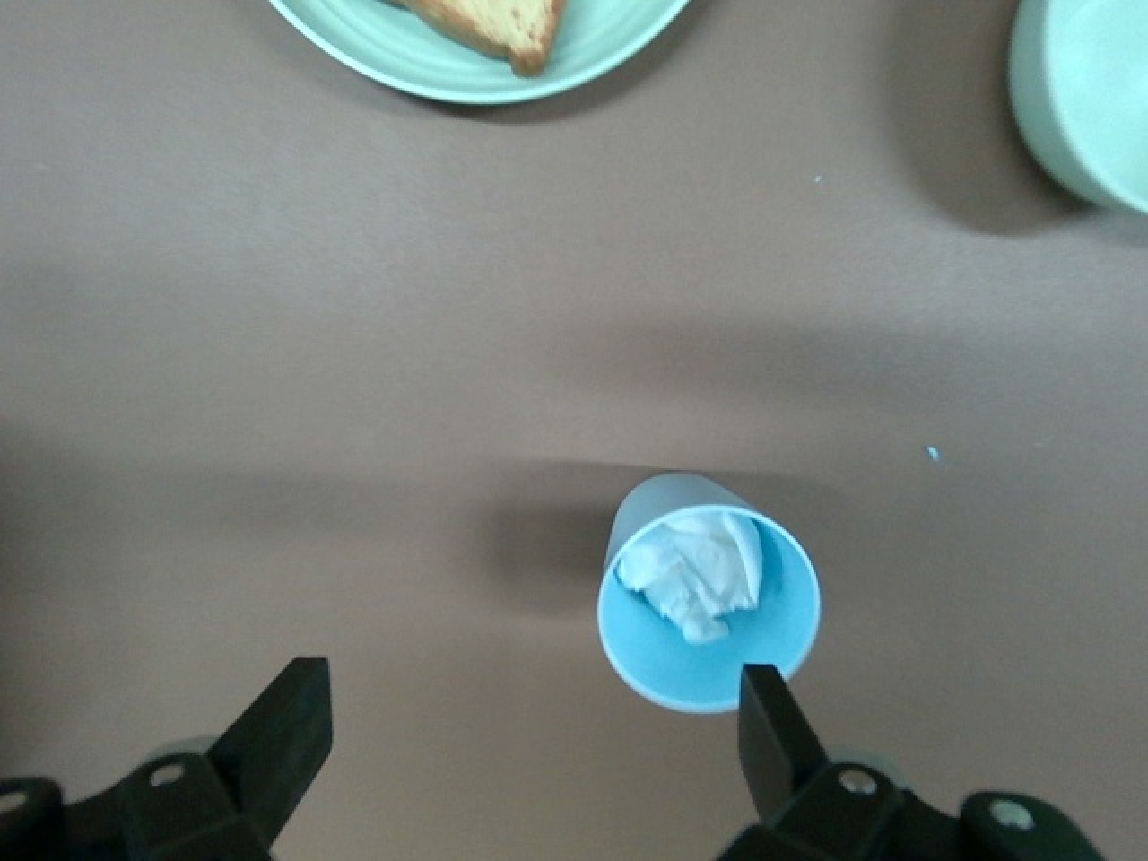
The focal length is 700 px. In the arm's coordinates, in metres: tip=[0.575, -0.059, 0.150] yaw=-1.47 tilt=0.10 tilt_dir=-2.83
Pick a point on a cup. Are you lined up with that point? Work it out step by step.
Cup: at (711, 594)
Going straight down, the gripper lands at: (549, 511)
Error right in the image ~ 0.067 m
Error up in the image ~ -0.025 m
Image right, in the arm's axes = (cos(yaw), sin(yaw)) = (cos(-1.47), sin(-1.47)) = (0.101, -0.995)
Image up, in the arm's axes = (-sin(yaw), cos(yaw)) = (0.995, 0.101)
Move = error right * image right + error up * image up = 0.067 * (0.101, -0.995) + (-0.025) * (0.995, 0.101) = (-0.018, -0.069) m
Target = tip + move = (0.575, -0.059) + (-0.018, -0.069) = (0.557, -0.128) m
Distance to move = sqrt((-0.018)**2 + (-0.069)**2) = 0.071 m
Lined up (within 0.02 m)? 0.071 >= 0.02, so no
